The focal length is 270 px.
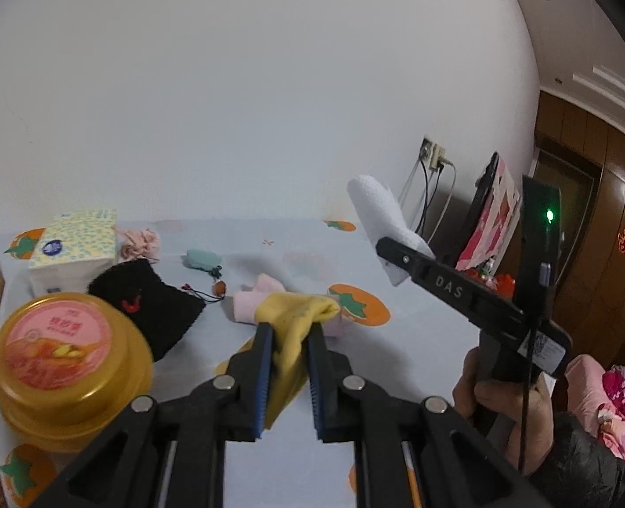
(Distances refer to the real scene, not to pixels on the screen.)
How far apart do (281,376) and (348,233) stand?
520mm

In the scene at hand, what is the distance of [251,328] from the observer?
0.244 metres

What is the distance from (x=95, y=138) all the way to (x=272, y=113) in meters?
0.292

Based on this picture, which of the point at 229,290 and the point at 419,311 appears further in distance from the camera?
the point at 419,311

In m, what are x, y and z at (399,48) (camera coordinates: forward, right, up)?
(0.488, 0.221, 0.497)

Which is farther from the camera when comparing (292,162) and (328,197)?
(328,197)

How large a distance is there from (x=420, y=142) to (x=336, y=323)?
0.684 meters

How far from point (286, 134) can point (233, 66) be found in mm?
163

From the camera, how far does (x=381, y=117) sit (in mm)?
575

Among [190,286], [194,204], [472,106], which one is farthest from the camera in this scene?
[472,106]

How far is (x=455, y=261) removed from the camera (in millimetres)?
885

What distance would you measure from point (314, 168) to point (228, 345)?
1.382ft

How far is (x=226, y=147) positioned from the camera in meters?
0.401

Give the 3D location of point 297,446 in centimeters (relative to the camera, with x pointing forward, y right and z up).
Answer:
(14.7, -0.7, -12.9)

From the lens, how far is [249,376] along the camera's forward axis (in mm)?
80

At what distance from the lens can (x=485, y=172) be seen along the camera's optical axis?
0.774 m

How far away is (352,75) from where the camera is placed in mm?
465

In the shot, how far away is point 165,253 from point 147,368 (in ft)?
0.734

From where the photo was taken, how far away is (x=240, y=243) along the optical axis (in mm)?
406

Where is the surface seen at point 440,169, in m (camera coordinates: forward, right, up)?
(0.851, 0.458, 0.301)

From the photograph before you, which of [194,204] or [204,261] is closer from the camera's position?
[204,261]

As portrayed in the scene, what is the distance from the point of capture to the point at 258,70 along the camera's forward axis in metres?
0.356

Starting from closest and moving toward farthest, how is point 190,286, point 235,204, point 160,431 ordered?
point 160,431 < point 190,286 < point 235,204
